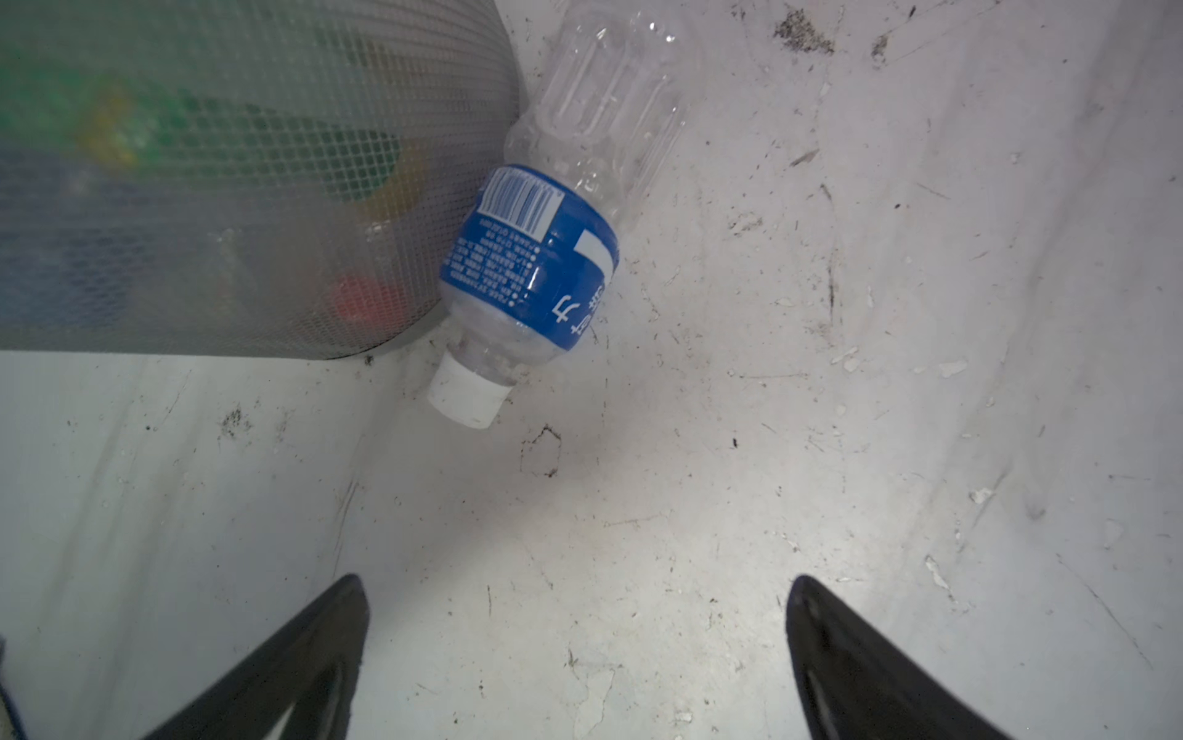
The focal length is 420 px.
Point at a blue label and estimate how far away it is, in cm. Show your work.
Location: (532, 258)
Edges: (470, 214), (603, 290)
Size in pixels = √((603 − 470)² + (290 − 214)²) = 153 px
True size ≈ 5.6 cm
Depth = focal length × true size ÷ size in pixels = 420 × 5.6 ÷ 153 = 15.4 cm
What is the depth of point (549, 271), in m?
0.15
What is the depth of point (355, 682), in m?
0.09
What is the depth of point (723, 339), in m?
0.19
